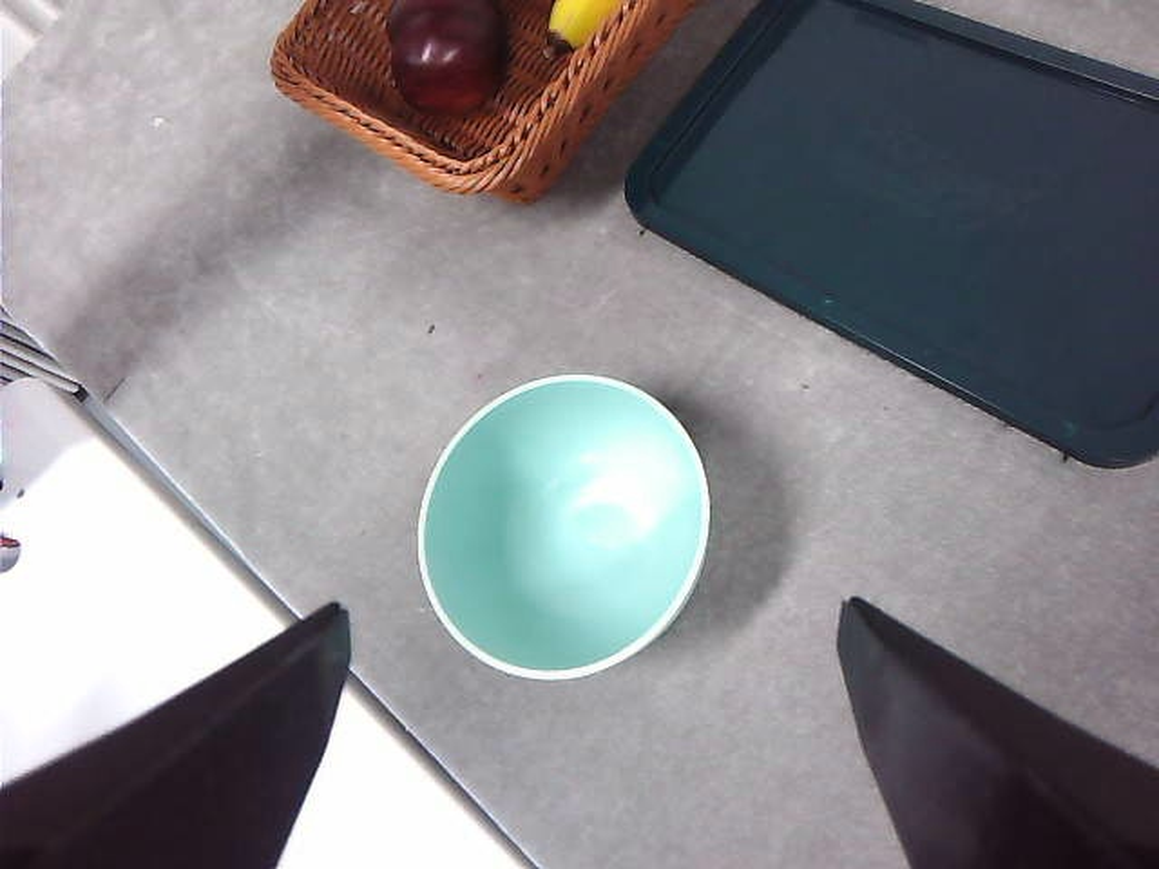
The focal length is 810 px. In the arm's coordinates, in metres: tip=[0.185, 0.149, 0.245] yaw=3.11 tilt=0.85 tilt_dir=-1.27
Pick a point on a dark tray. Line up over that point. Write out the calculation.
Dark tray: at (931, 180)
Where the gripper would land: (792, 733)
Offset right in the picture ≈ 0.084 m
Offset up in the picture ≈ 0.233 m
Picture right, in the arm's axes = (cos(yaw), sin(yaw)) = (cos(3.11), sin(3.11)) = (-1.000, 0.032)
Picture up, in the arm's axes = (-sin(yaw), cos(yaw)) = (-0.032, -1.000)
Move = offset right * picture right + offset up * picture up = 0.084 * (-1.000, 0.032) + 0.233 * (-0.032, -1.000) = (-0.091, -0.230) m
Goal = tip + move = (0.185, 0.149) + (-0.091, -0.230) = (0.094, -0.081) m
Distance to move = sqrt((-0.091)^2 + (-0.230)^2) = 0.247 m
Lined up already (within 0.02 m)? 0.247 >= 0.02, so no
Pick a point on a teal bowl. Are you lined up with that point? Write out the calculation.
Teal bowl: at (565, 515)
Where the gripper would land: (792, 733)
Offset right in the picture ≈ -0.089 m
Offset up in the picture ≈ 0.092 m
Picture right, in the arm's axes = (cos(yaw), sin(yaw)) = (cos(3.11), sin(3.11)) = (-1.000, 0.032)
Picture up, in the arm's axes = (-sin(yaw), cos(yaw)) = (-0.032, -1.000)
Move = offset right * picture right + offset up * picture up = -0.089 * (-1.000, 0.032) + 0.092 * (-0.032, -1.000) = (0.086, -0.095) m
Goal = tip + move = (0.185, 0.149) + (0.086, -0.095) = (0.271, 0.054) m
Distance to move = sqrt(0.086^2 + (-0.095)^2) = 0.128 m
Lined up (within 0.02 m)? 0.128 >= 0.02, so no
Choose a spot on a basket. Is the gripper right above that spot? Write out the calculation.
Basket: at (513, 145)
Where the gripper would land: (792, 733)
Offset right in the picture ≈ -0.093 m
Offset up in the picture ≈ 0.249 m
Picture right, in the arm's axes = (cos(yaw), sin(yaw)) = (cos(3.11), sin(3.11)) = (-1.000, 0.032)
Picture up, in the arm's axes = (-sin(yaw), cos(yaw)) = (-0.032, -1.000)
Move = offset right * picture right + offset up * picture up = -0.093 * (-1.000, 0.032) + 0.249 * (-0.032, -1.000) = (0.085, -0.252) m
Goal = tip + move = (0.185, 0.149) + (0.085, -0.252) = (0.270, -0.103) m
Distance to move = sqrt(0.085^2 + (-0.252)^2) = 0.266 m
Lined up (within 0.02 m)? 0.266 >= 0.02, so no
